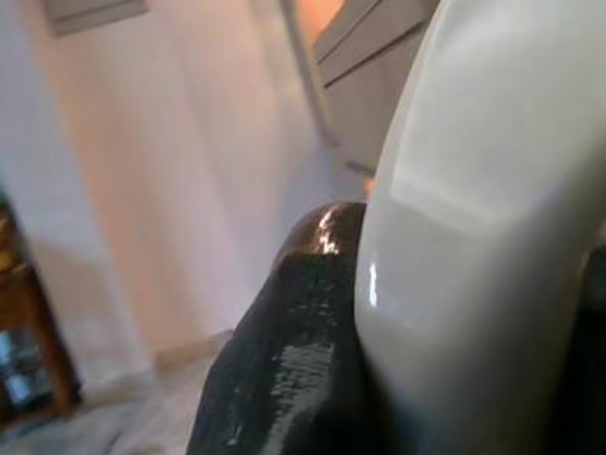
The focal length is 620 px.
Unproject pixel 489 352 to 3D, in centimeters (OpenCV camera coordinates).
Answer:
(1.7, 1.1, 5.6)

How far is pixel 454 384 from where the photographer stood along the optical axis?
0.190 feet

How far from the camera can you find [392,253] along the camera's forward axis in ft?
0.195

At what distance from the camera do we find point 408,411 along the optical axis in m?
0.061

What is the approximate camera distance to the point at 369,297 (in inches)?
2.43

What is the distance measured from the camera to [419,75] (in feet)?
0.203

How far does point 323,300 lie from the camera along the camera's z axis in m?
0.063

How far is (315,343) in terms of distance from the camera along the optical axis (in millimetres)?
59

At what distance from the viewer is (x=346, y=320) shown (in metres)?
0.061

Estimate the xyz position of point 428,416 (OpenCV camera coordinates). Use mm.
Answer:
(12, 18, 60)

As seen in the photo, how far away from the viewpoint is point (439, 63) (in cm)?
6.0

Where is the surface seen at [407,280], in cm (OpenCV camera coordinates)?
(1.0, 0.5, 5.8)
